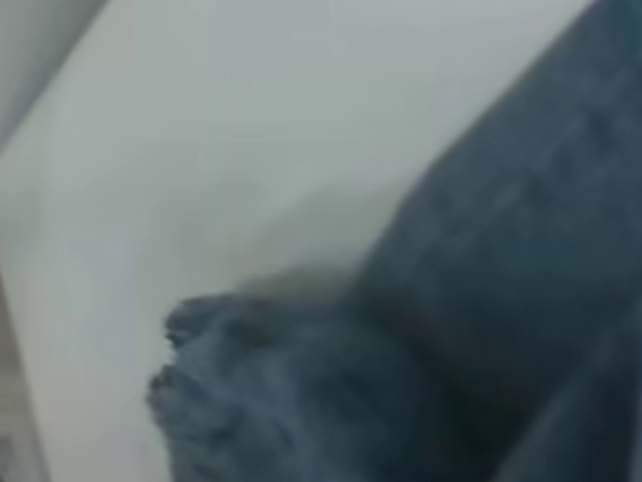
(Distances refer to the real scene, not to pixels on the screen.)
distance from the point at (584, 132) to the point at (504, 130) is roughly 3.1 cm
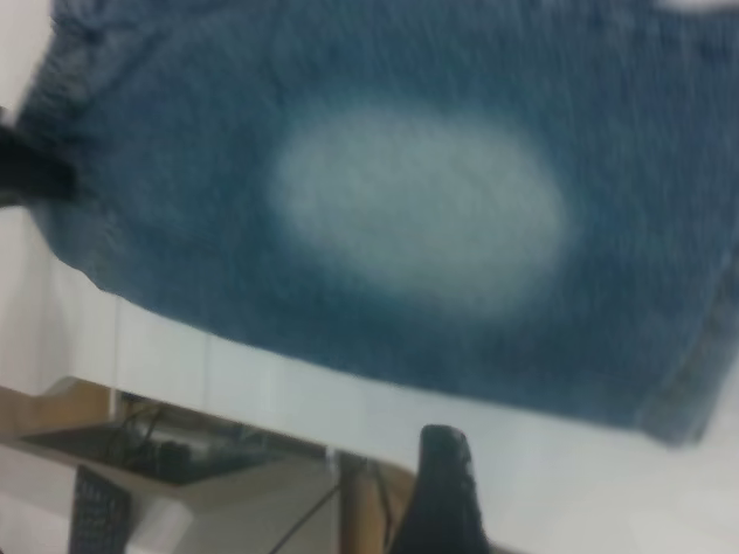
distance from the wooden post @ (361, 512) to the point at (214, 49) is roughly 103.6 cm
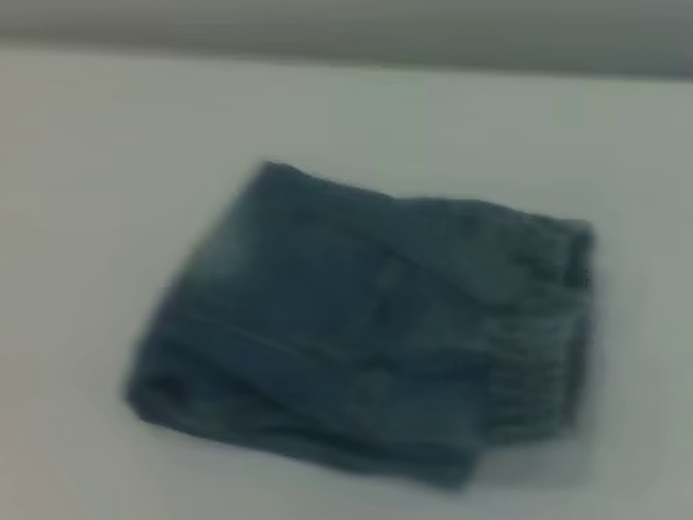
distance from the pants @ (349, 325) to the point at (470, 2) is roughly 35.8 cm
